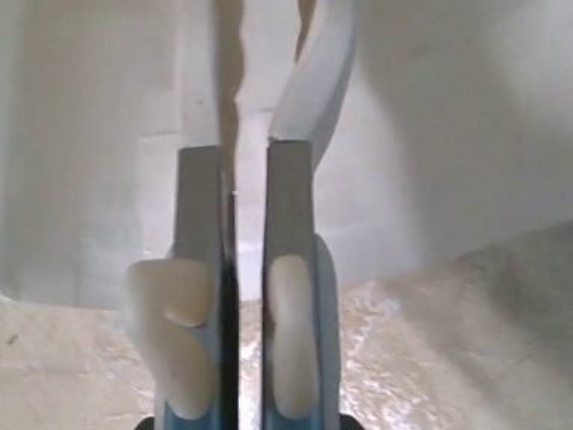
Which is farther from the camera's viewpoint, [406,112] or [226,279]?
[406,112]

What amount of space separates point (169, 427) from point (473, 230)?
5.15 inches

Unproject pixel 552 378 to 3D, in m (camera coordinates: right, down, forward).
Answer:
(0.076, 0.047, 0.170)

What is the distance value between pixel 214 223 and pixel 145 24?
0.511ft

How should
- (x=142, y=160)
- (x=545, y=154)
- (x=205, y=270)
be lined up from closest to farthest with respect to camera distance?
(x=205, y=270) → (x=545, y=154) → (x=142, y=160)

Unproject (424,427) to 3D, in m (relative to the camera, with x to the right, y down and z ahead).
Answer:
(0.042, 0.065, 0.179)

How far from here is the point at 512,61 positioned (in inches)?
7.24

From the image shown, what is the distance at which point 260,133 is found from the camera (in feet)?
0.67

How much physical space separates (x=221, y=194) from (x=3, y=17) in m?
0.19

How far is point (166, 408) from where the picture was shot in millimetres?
76

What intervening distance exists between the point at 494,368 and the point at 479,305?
0.062 ft

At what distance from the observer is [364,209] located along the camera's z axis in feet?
0.63

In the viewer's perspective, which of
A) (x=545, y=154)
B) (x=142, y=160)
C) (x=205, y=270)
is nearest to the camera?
(x=205, y=270)

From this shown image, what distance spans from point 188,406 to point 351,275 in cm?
12.2

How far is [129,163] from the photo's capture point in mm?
215

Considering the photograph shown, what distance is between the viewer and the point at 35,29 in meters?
0.23

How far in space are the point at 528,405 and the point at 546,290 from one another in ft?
0.11

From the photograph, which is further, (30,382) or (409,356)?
(30,382)

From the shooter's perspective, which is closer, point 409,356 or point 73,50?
point 409,356

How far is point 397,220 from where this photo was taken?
0.19 metres

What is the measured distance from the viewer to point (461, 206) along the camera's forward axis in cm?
18.4

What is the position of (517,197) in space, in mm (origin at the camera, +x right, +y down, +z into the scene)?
(68, -5, 179)

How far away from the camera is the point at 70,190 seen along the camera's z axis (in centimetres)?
22.0
